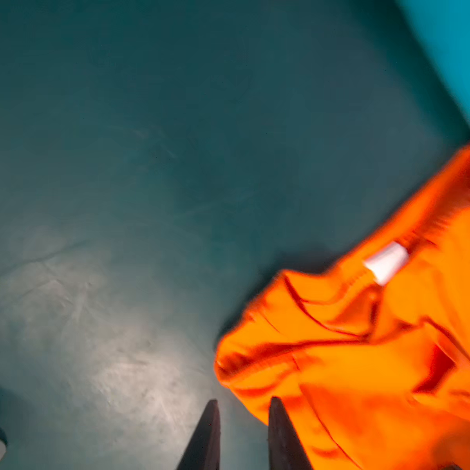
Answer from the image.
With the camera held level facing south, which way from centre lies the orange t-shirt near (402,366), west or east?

west

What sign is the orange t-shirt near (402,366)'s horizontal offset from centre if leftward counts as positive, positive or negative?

negative

